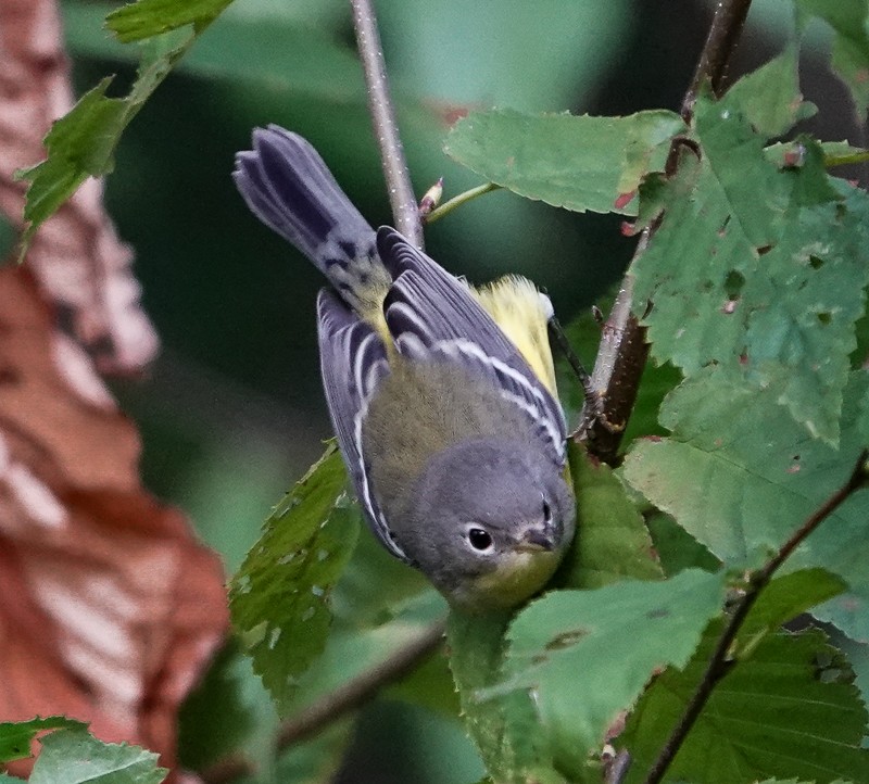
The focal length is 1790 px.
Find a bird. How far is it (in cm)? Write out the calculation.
Location: (428, 389)
Opposite edges: (275, 125), (539, 591)
Span in pixels = √((539 - 275)² + (591 - 125)²) = 536 px
Physical span ≈ 10.9 cm
Distance from the camera = focal length × physical span / span in pixels = 1790 × 10.9 / 536 = 36.4 cm
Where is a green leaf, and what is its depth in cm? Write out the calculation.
Location: (294, 576)
Opposite edges: (266, 686), (334, 447)
Span in pixels = √((334 - 266)² + (686 - 447)²) = 248 px
Physical span ≈ 4.1 cm
Distance from the camera = focal length × physical span / span in pixels = 1790 × 4.1 / 248 = 29.6 cm
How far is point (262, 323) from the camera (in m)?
0.485
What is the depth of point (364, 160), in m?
0.452
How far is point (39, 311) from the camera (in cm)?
44.1
